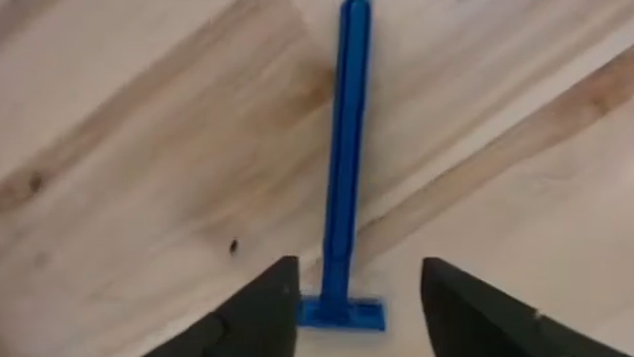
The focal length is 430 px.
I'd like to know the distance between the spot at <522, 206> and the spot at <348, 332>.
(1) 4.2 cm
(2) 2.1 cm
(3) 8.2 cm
(3)
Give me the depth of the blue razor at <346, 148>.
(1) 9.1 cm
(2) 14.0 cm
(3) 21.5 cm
(2)
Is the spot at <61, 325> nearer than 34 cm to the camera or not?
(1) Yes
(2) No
(1)
